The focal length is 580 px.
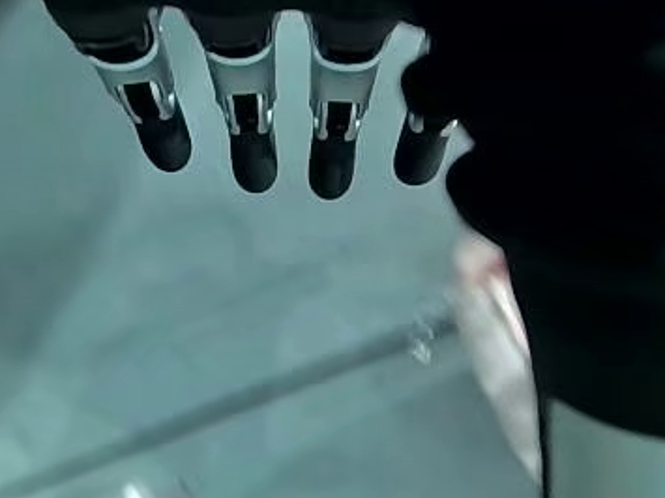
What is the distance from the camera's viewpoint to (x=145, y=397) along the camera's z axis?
34.9 centimetres

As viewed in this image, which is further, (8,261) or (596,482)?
(8,261)

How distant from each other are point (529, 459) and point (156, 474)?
0.747ft

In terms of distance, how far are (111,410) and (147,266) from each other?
0.359 ft

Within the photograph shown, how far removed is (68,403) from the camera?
14.57 inches

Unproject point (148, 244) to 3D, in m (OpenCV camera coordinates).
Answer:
(-0.099, -0.002, 0.311)

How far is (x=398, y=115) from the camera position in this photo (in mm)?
249

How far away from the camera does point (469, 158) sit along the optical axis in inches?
2.84

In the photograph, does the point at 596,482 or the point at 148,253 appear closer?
the point at 596,482

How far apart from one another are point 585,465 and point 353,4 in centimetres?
7.0

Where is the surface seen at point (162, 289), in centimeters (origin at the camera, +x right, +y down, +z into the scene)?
(-9.4, 2.2, 31.8)

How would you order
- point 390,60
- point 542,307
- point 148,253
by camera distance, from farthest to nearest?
1. point 148,253
2. point 390,60
3. point 542,307

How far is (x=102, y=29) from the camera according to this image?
9.9 centimetres

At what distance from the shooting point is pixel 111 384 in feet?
1.161

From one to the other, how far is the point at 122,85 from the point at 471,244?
169 millimetres

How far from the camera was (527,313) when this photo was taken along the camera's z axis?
7.7cm

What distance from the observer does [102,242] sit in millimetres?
320

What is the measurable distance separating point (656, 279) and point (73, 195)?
1.017 ft

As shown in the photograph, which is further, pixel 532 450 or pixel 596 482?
pixel 532 450

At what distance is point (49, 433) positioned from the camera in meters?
0.385

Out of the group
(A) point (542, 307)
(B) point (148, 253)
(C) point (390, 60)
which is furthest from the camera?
(B) point (148, 253)

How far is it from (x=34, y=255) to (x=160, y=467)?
15.2 cm

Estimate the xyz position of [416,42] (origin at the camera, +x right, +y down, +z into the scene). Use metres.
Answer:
(0.033, -0.082, 0.237)
